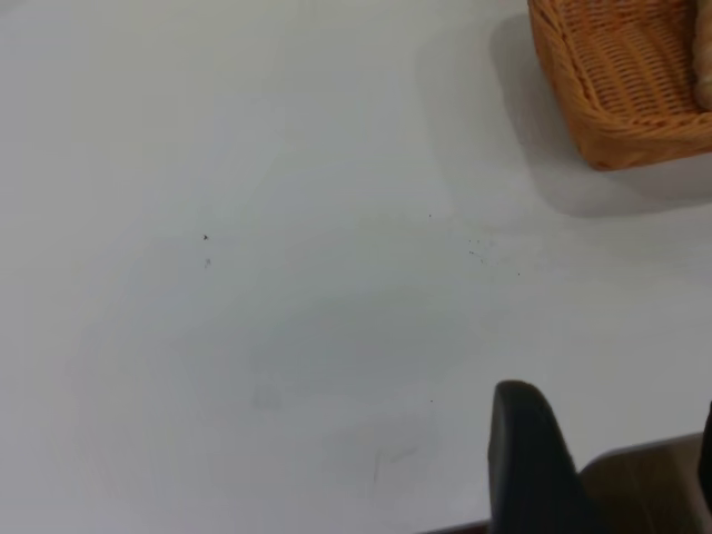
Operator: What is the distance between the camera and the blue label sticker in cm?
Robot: No blue label sticker in view, so I can't say.
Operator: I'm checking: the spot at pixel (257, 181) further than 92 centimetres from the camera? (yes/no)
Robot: No.
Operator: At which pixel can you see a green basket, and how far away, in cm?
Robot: The camera can't see the green basket from here.
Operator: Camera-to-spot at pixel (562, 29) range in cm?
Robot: 44.8 centimetres or so.
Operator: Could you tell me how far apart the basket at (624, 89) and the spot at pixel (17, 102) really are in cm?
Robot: My estimate is 48.8 centimetres.
